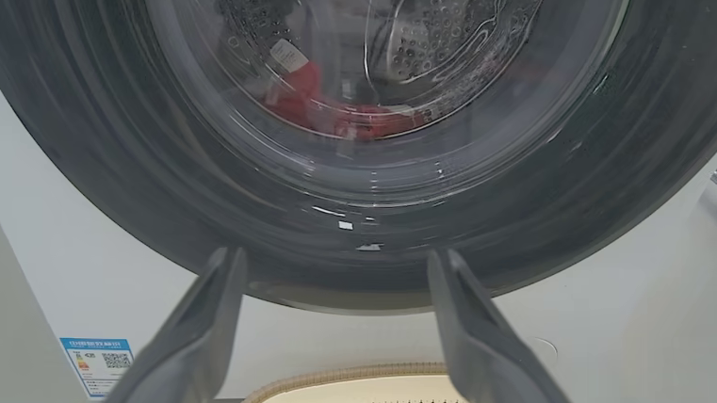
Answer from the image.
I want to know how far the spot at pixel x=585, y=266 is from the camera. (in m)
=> 0.417 m or so.
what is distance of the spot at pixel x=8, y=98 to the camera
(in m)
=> Looks like 0.241 m.
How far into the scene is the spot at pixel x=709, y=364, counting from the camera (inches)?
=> 24.8 in from the camera.
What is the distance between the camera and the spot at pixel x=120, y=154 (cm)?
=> Roughly 27.5 cm from the viewpoint.
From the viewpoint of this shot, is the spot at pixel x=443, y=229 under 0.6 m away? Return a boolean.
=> True
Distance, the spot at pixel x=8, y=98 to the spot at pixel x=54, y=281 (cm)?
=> About 18.8 cm apart.
